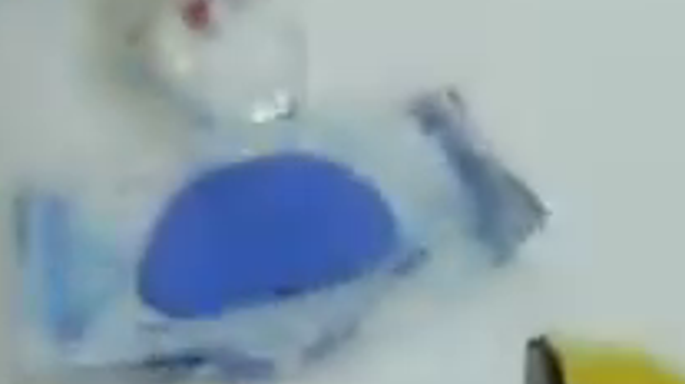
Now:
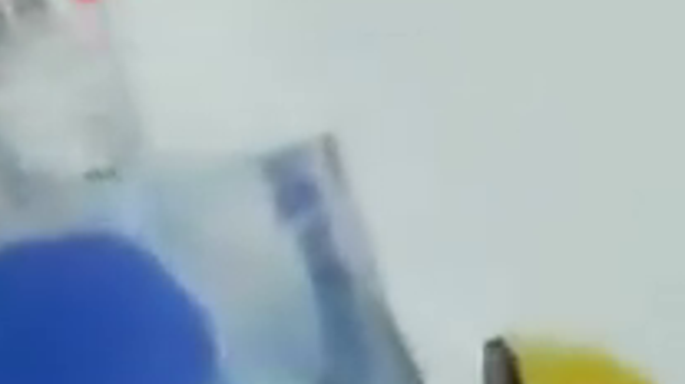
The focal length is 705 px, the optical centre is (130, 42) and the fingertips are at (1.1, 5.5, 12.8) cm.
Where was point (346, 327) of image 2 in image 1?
[486, 192]
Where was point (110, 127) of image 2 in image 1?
[292, 81]
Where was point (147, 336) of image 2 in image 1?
[344, 215]
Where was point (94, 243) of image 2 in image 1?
[289, 160]
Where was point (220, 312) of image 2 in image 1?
[394, 195]
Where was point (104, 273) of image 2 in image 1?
[304, 178]
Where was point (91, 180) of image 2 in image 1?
[272, 121]
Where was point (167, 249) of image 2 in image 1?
[348, 160]
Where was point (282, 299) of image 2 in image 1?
[438, 183]
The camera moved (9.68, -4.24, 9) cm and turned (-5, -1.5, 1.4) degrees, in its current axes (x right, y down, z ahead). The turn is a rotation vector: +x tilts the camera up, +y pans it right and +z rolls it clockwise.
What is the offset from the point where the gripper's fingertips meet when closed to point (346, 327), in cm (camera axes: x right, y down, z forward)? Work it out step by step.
Same point in image 1: (486, 192)
Lens distortion: large, but it has little effect on this depth
Corrected for the turn = (486, 192) rotated by (5, 1.5, -1.4) degrees = (507, 121)
Parallax in y = 121 − 327 = -206 px
Pixels from centre = 121 − 42 = 79 px
Depth = (focal length × move down − pixels from centre × move ahead) ÷ parallax = (705 × (-4.24) − 79 × 9) ÷ (-206) = (-2989.2 − 711) ÷ (-206) = -3700.2 ÷ (-206) = 18.0 cm
Right of the camera ≈ 6.1 cm
Down from the camera ≈ 8.0 cm
From the fingertips = (right, down, depth) − fingertips = (6.1, 8.0, 18.0) − (1.1, 5.5, 12.8) = (5.0, 2.5, 5.2) cm
If I closed now, would that point be between the fingertips? no
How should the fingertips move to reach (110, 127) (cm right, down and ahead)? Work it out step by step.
Same point in image 1: (292, 81)
Lens distortion: small
Corrected for the turn = (292, 81) rotated by (5, 1.5, -1.4) degrees = (312, 15)
Parallax in x = 312 − 110 = 202 px
Pixels from centre = 312 − 130 = 182 px
Depth = (focal length × move right − pixels from centre × move ahead) ÷ parallax = (705 × 9.68 − 182 × 9) ÷ 202 = (6824.4 − 1638) ÷ 202 = 5186.4 ÷ 202 = 25.7 cm
Right of the camera = (x − centre x) × depth ÷ focal length = (110 − 130) × 25.7 ÷ 705 = -0.7 cm
Down from the camera = (y − centre y) × depth ÷ focal length = (127 − 42) × 25.7 ÷ 705 = 3.1 cm
From the fingertips = (right, down, depth) − fingertips = (-0.7, 3.1, 25.7) − (1.1, 5.5, 12.8) = (-1.8, -2.4, 12.9) cm
If I closed now, would that point be between the fingertips? no
